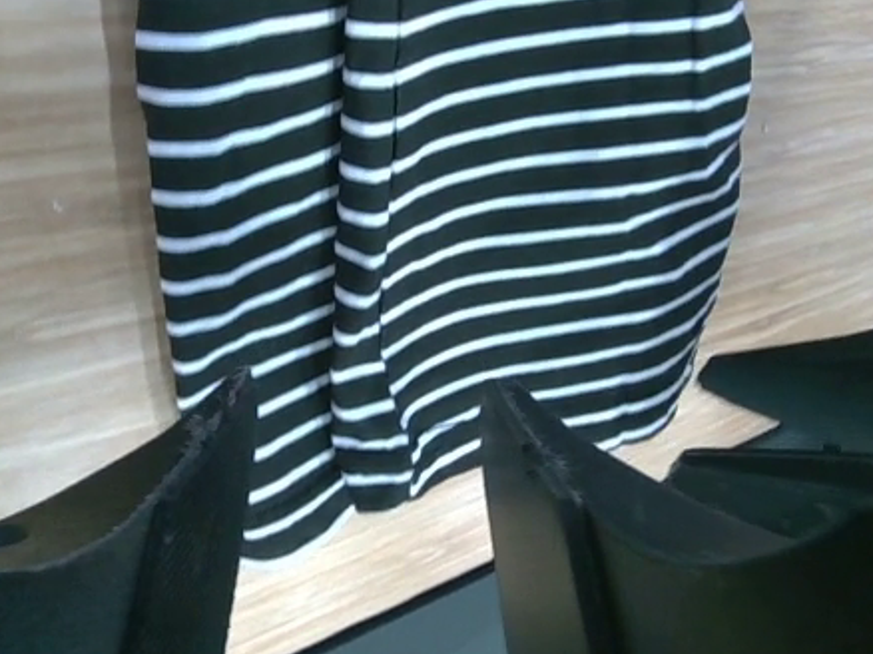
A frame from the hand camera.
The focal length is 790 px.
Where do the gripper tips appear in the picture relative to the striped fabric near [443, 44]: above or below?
below

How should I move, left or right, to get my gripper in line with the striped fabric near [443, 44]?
right

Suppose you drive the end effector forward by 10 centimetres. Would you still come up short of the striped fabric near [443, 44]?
no

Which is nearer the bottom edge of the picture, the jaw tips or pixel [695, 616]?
pixel [695, 616]

